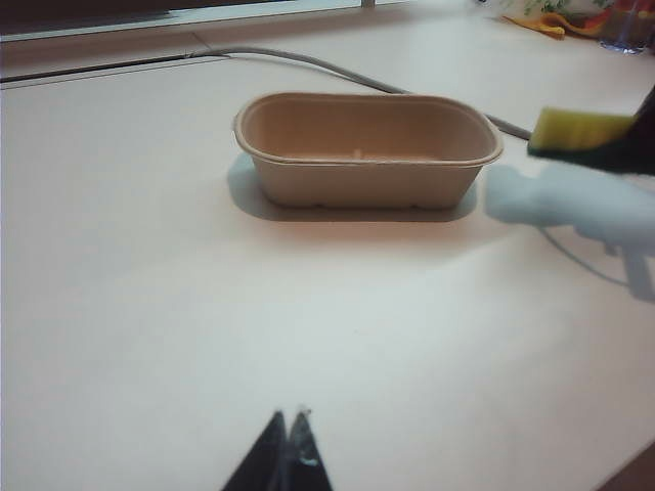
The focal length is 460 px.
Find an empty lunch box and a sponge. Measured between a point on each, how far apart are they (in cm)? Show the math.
Empty lunch box: at (367, 148), depth ≈ 38.4 cm
Sponge: at (583, 134), depth ≈ 30.4 cm
Offset in the image plane ≈ 13.5 cm
Depth offset = 38.4 − 30.4 = 8.0 cm
Distance = √(offset in the image plane² + depth offset²) = √(13.5² + 8.0²) = 15.7 cm
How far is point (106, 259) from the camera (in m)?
0.280
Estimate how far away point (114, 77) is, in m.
0.485
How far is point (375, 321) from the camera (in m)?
0.255
